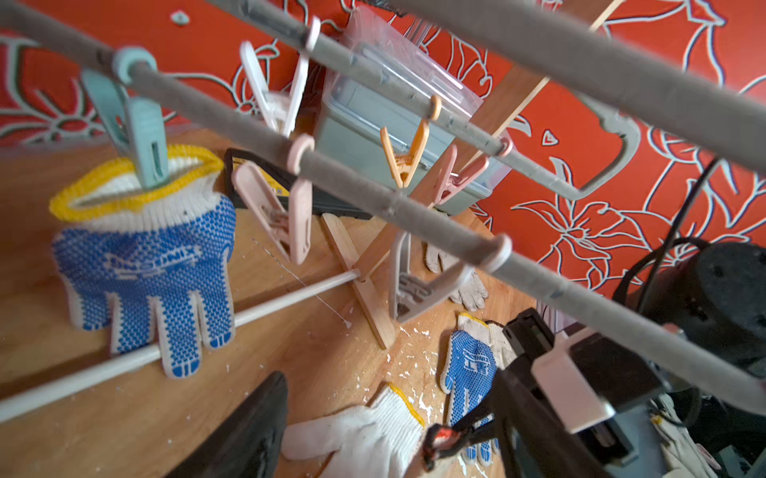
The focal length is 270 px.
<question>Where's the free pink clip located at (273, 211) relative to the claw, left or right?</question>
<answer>For alignment with the free pink clip located at (273, 211), the direction of travel is left.</answer>
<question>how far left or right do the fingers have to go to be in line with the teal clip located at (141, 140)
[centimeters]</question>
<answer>The lateral offset of the teal clip located at (141, 140) from the gripper fingertips is 11.8 centimeters left.</answer>
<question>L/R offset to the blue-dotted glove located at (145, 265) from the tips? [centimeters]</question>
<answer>Seen from the wrist camera, the blue-dotted glove located at (145, 265) is offset from the fingertips by 16.8 centimeters left.</answer>
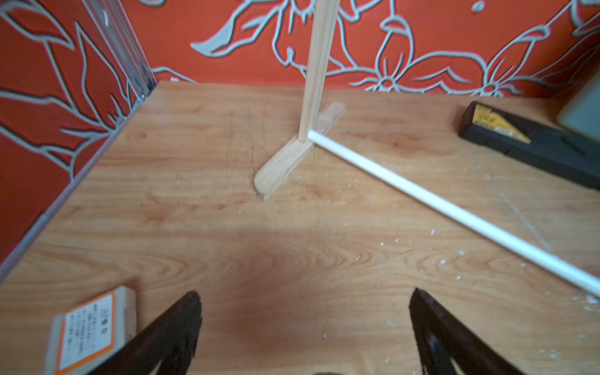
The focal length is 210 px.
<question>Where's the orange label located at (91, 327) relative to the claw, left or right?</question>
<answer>For alignment with the orange label located at (91, 327), the direction of travel is left.</answer>
